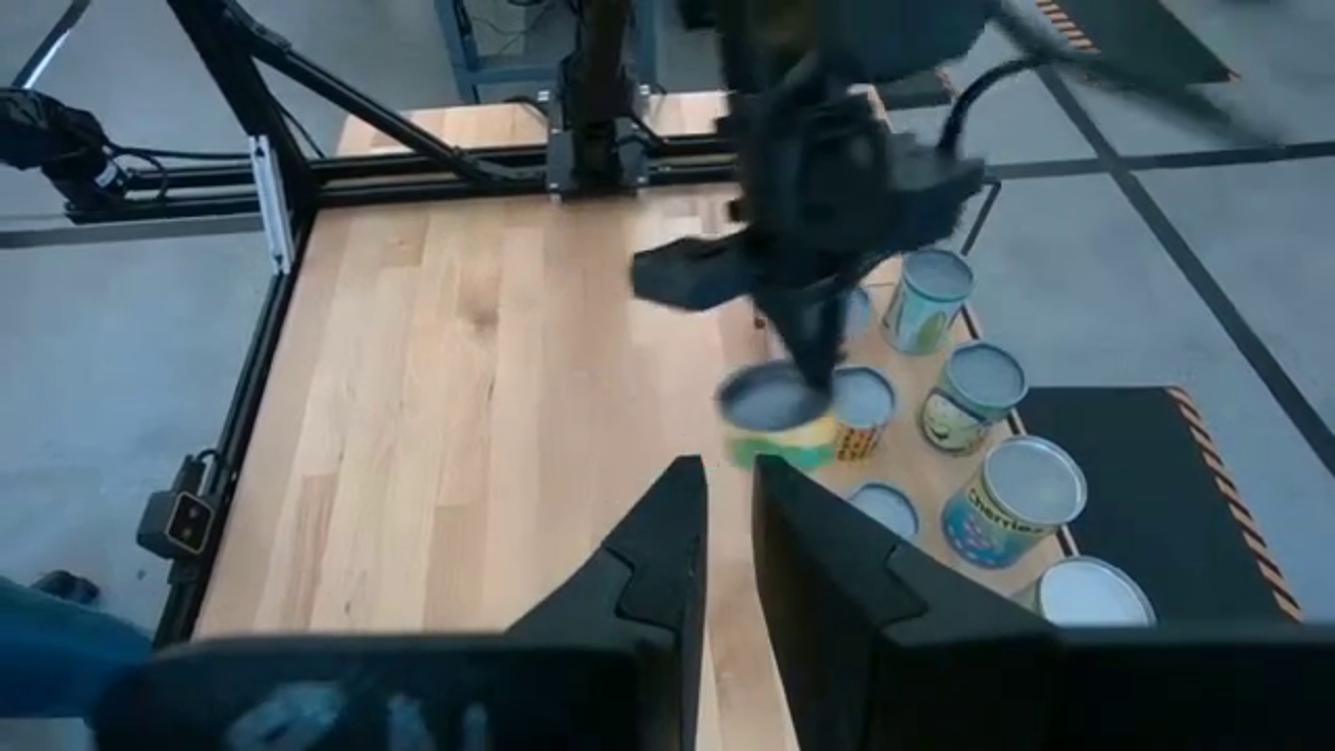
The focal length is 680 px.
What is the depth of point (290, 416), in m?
0.671
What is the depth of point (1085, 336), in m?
1.787
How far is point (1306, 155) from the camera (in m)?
2.216
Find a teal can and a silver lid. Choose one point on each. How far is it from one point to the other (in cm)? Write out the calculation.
Teal can: pixel (933, 288), depth: about 59.4 cm
Silver lid: pixel (879, 493), depth: about 54.1 cm
Gap in the image plane: about 18.2 cm
Depth gap = 59.4 - 54.1 = 5.3 cm
Total distance = sqrt(gap in the image plane^2 + depth gap^2) = sqrt(18.2^2 + 5.3^2) = 19.0 cm
